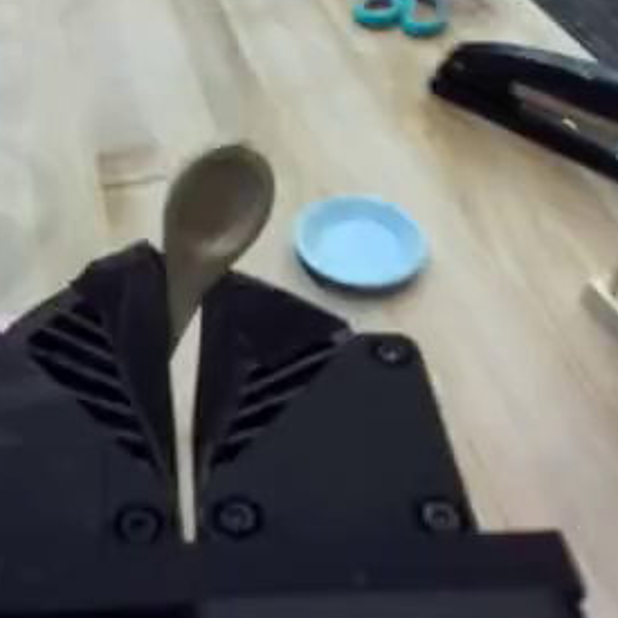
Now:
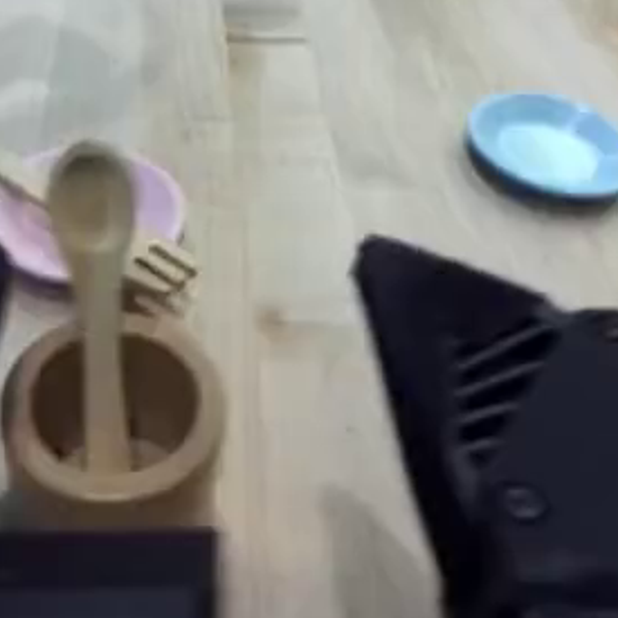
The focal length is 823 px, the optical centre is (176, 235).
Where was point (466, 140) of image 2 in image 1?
[295, 248]
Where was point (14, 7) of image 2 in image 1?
out of view
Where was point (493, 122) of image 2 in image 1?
[314, 228]
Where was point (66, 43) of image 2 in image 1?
out of view
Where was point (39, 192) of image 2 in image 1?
out of view
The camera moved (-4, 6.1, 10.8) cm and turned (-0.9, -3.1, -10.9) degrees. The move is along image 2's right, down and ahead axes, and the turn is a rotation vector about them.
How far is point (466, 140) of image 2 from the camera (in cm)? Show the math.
Same point in image 1: (295, 248)
Lens distortion: small
Corrected for the turn = (295, 248) rotated by (0.9, 3.1, 10.9) degrees = (337, 262)
Disparity in x = 337 - 466 = -129 px
Pixels from centre = 337 - 176 = 161 px
Depth = (focal length * move right - pixels from centre * move ahead) / disparity = (823 * (-4) - 161 * 10.8) / (-129) = (-3292 - 1738.8) / (-129) = -5030.8 / (-129) = 39.0 cm
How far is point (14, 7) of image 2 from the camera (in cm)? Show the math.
Same point in image 1: out of view, so can't triangulate
Depth: about 46.4 cm
